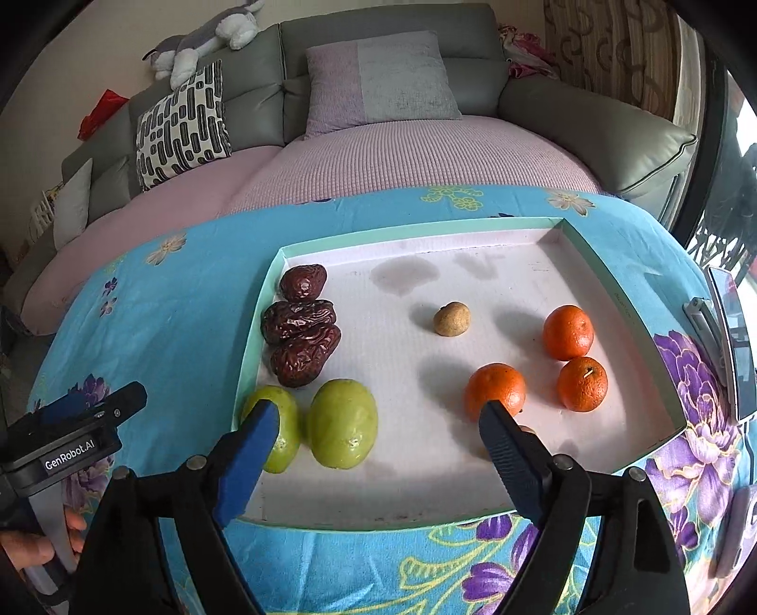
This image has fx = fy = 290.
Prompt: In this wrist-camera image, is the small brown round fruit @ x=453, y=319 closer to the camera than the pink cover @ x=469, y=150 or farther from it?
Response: closer

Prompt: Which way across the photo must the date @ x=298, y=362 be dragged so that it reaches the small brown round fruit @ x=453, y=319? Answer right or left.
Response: right

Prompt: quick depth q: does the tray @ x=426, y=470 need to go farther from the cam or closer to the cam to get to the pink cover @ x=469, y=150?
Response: farther

